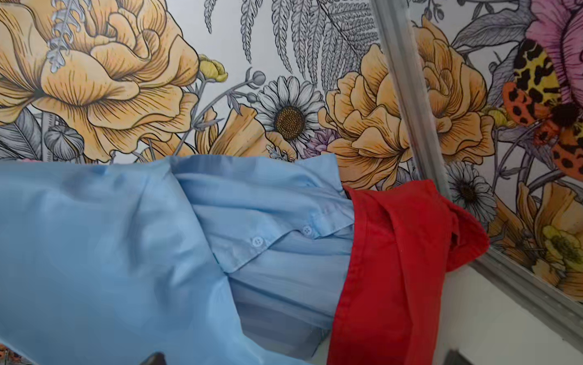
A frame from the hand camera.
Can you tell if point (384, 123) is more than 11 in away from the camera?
Yes

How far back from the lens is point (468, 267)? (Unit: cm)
From where the picture was taken, point (468, 267) is about 43.0 cm away.

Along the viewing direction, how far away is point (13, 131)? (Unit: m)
Point (13, 131) sits 0.437 m from the camera.

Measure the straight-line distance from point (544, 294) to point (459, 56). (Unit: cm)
The vector from point (544, 294) to point (459, 56) has a length of 34.7 cm.

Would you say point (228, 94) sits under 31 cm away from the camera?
No

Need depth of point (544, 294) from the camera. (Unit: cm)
From the lens, point (544, 294) is about 38.3 cm away.

